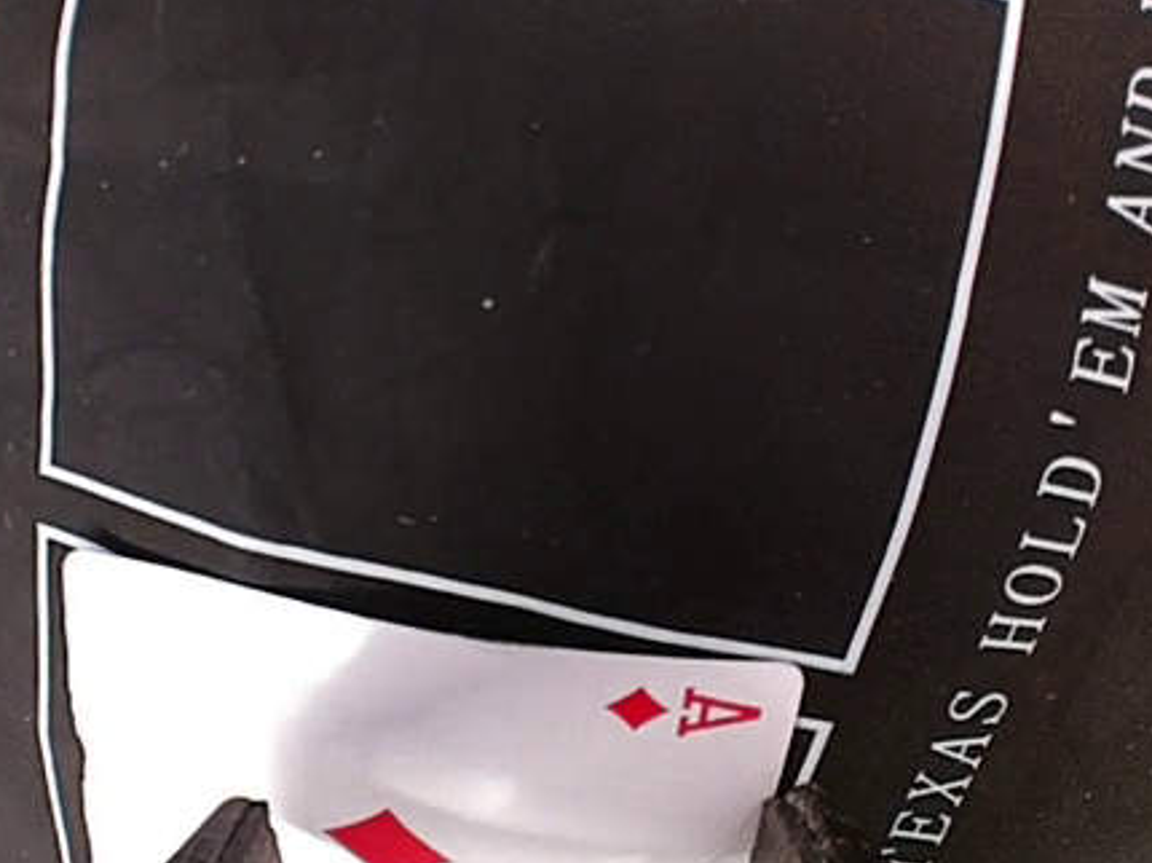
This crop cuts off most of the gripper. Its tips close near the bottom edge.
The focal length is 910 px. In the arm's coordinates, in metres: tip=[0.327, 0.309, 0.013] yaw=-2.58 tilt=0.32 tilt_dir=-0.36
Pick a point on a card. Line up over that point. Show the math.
Card: pixel (515, 826)
Where the gripper would land: (523, 822)
Error right in the image ≈ -0.001 m
Error up in the image ≈ -0.001 m
Image right, in the arm's axes = (cos(yaw), sin(yaw)) = (cos(-2.58), sin(-2.58)) = (-0.846, -0.533)
Image up, in the arm's axes = (-sin(yaw), cos(yaw)) = (0.533, -0.846)
Move = error right × image right + error up × image up = -0.001 × (-0.846, -0.533) + (-0.001) × (0.533, -0.846) = (0.000, 0.001) m
Target = tip + move = (0.327, 0.309) + (0.000, 0.001) = (0.327, 0.310) m
Length of the move = √(0.000² + 0.001²) = 0.001 m
Lined up before the move (within 0.02 m)? 0.001 < 0.02, so yes
